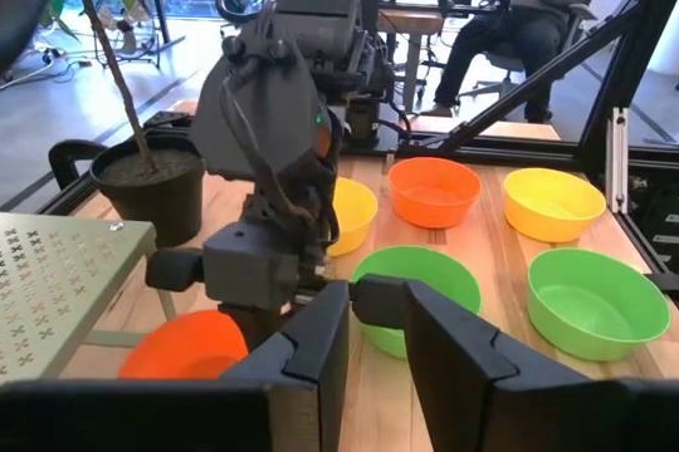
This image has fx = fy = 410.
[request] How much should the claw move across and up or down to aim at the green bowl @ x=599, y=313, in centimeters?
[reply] Right: 24.8 cm, then down: 16.1 cm.
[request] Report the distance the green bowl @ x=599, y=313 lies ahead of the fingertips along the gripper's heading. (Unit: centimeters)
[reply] 25.7 cm.
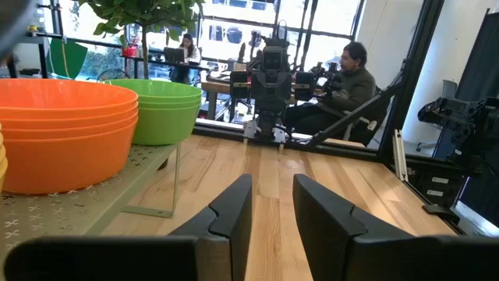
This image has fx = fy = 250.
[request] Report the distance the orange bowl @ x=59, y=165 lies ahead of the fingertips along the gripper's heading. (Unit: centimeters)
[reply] 5.4 cm.
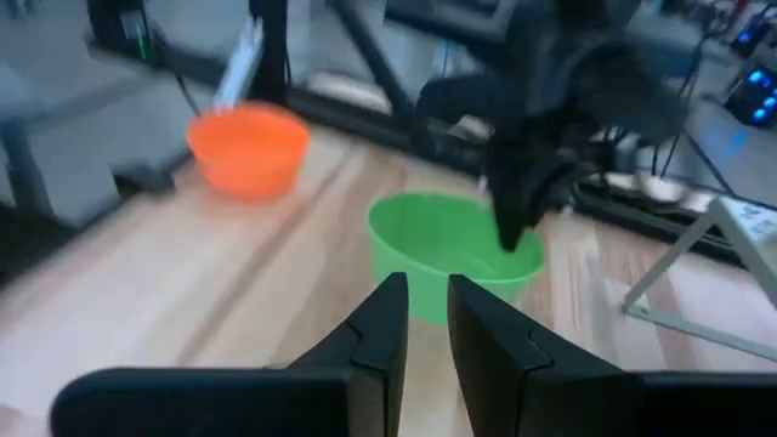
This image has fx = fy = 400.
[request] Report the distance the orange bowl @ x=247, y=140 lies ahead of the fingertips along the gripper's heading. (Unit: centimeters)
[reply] 34.0 cm.
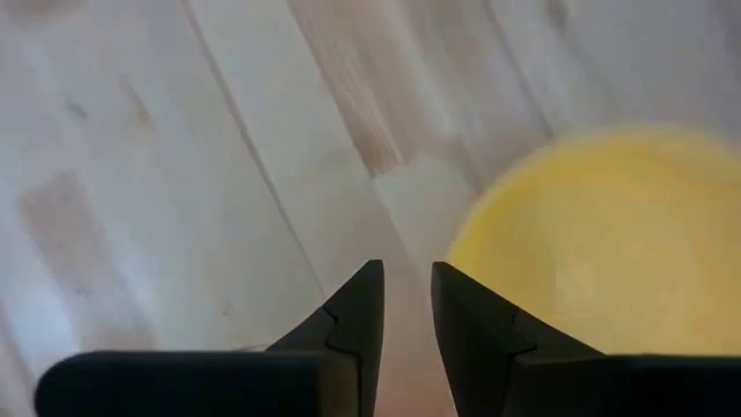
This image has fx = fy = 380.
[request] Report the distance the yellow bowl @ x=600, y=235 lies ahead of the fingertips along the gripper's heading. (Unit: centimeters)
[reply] 5.0 cm.
